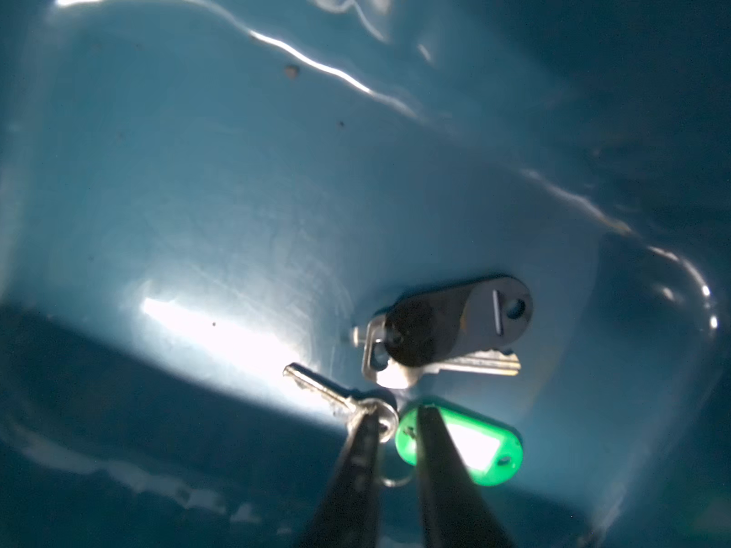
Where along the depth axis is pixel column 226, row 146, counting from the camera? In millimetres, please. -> 87 millimetres
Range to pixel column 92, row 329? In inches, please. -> 4.0 inches
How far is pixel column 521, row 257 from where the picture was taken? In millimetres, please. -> 94 millimetres
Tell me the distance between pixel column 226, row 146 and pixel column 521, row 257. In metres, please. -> 0.092 metres
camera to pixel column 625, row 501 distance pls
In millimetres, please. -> 112 millimetres
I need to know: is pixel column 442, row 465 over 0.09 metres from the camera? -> No
